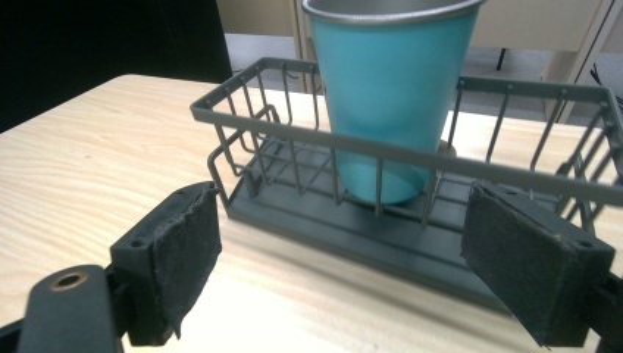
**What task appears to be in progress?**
Possibly moving a basket or its contents

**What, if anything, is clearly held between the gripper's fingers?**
Nothing is clearly held between the gripper's fingers, which are spread apart.

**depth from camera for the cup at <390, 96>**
142 mm

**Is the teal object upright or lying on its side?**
The teal object is upright.

